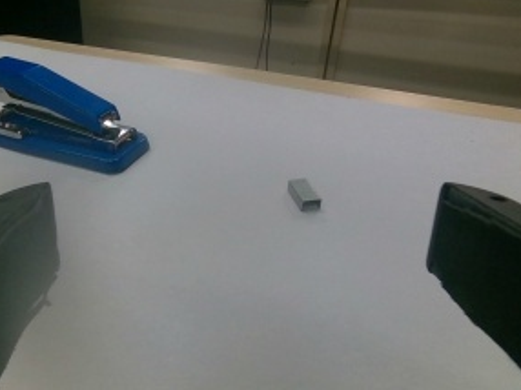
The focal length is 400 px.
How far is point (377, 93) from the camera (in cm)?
46.7
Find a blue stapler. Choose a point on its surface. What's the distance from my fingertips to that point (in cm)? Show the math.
Where the fingertips would meet: pixel (236, 193), depth: about 11.2 cm
Blue stapler: pixel (53, 123), depth: about 29.8 cm
Forward = object depth - fingertip depth = 29.8 - 11.2 = 18.6 cm
Right of the fingertips: about -12.3 cm
Down from the fingertips: about -4.2 cm
Straight-line distance = sqrt(forward^2 + right^2 + down^2) = sqrt(18.6^2 + (-12.3)^2 + (-4.2)^2) = 22.7 cm
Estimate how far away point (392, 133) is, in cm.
33.1
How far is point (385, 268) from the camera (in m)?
0.20
